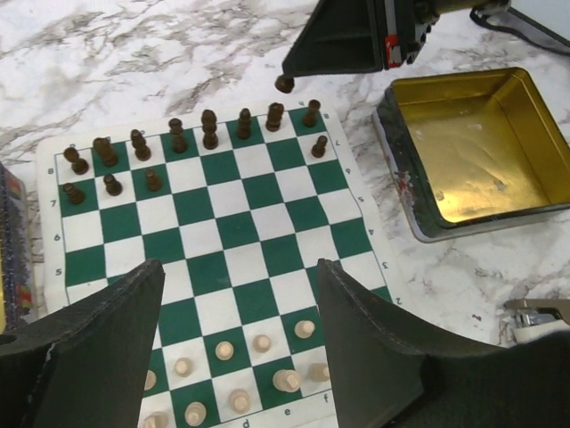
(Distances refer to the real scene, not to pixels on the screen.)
The spot at pixel column 405, row 104 to the spot at pixel column 410, row 91, how far? Answer: Around 1.0 in
At what distance from the camera does the spot at pixel column 107, row 205 appear? Answer: Around 14.9 in
Depth reading at the spot at pixel column 359, row 117? Answer: Around 18.3 in
Estimate the real-world distance between the spot at pixel column 389, row 199 and the spot at pixel column 82, row 196. Answer: Around 12.7 in
camera to the spot at pixel column 410, row 91 longer than camera to the spot at pixel column 38, row 401? True or false? Answer: True
The spot at pixel column 389, row 199 further away than the spot at pixel column 82, row 196? True or false? Answer: True
Checking: how far is the spot at pixel column 405, row 104 from my camera right now? Answer: Around 18.7 in
